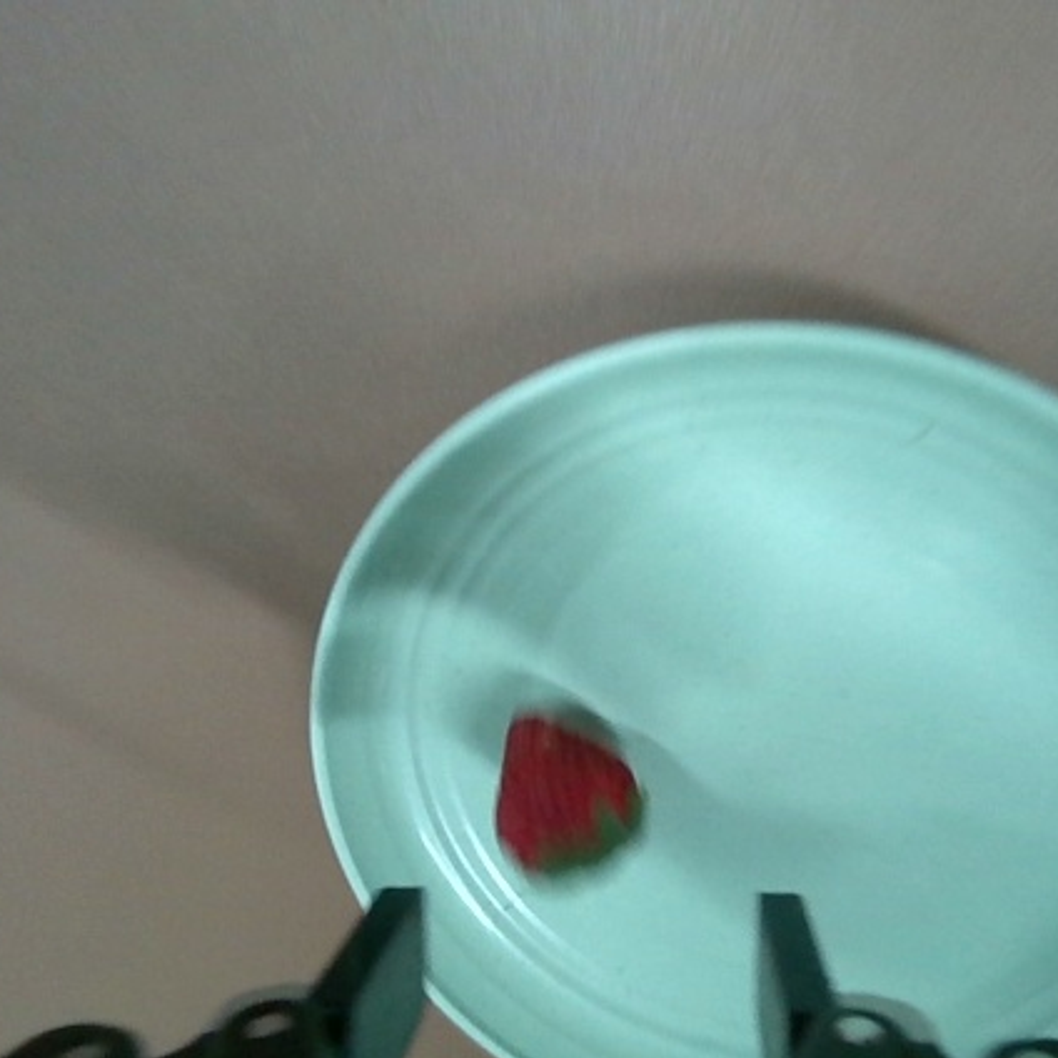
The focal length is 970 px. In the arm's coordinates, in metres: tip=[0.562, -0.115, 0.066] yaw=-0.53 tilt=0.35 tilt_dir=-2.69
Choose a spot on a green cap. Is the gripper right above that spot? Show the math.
Green cap: at (610, 837)
Where the gripper would land: (658, 778)
Offset right in the picture: about -0.008 m
Offset up in the picture: about -0.006 m
Picture right, in the arm's axes = (cos(yaw), sin(yaw)) = (cos(-0.53), sin(-0.53)) = (0.863, -0.506)
Picture up, in the arm's axes = (-sin(yaw), cos(yaw)) = (0.506, 0.863)
Move = offset right * picture right + offset up * picture up = -0.008 * (0.863, -0.506) + (-0.006) * (0.506, 0.863) = (-0.010, -0.001) m
Goal = tip + move = (0.562, -0.115) + (-0.010, -0.001) = (0.552, -0.116) m
Distance to move = sqrt((-0.010)^2 + (-0.001)^2) = 0.010 m
Lined up (within 0.02 m)? 0.010 < 0.02, so yes
